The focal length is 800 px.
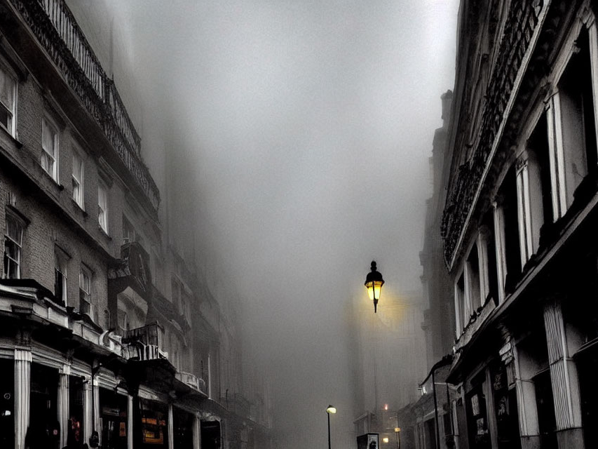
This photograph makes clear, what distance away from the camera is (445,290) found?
45480 millimetres

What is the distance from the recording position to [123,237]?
92.5 ft

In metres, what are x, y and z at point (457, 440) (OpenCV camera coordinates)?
(5.36, 7.31, 27.16)

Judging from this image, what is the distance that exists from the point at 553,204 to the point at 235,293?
55.6 metres

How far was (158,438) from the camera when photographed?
90.6 feet

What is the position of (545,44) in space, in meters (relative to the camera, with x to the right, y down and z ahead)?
(3.71, -2.71, 12.11)

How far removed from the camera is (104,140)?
2438 centimetres

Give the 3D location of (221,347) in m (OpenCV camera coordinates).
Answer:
(-5.39, 8.52, 55.62)

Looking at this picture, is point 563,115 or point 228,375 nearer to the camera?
point 563,115

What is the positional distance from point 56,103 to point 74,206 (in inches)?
112

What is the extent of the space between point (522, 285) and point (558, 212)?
2148 mm

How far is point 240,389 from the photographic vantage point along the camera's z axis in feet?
215

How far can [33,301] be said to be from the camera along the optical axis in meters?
14.9

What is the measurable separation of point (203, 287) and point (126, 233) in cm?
1849

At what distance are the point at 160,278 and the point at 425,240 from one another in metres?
23.3

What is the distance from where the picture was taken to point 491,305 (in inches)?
760

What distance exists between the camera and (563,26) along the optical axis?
37.4 feet

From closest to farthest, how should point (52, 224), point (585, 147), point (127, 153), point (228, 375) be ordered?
1. point (585, 147)
2. point (52, 224)
3. point (127, 153)
4. point (228, 375)

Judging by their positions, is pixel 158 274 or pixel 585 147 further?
pixel 158 274

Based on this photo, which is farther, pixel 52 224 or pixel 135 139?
pixel 135 139

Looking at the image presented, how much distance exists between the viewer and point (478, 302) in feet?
77.6

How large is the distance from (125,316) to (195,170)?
19.4 meters

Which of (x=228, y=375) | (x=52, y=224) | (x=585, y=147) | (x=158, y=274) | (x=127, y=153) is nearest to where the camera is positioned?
(x=585, y=147)
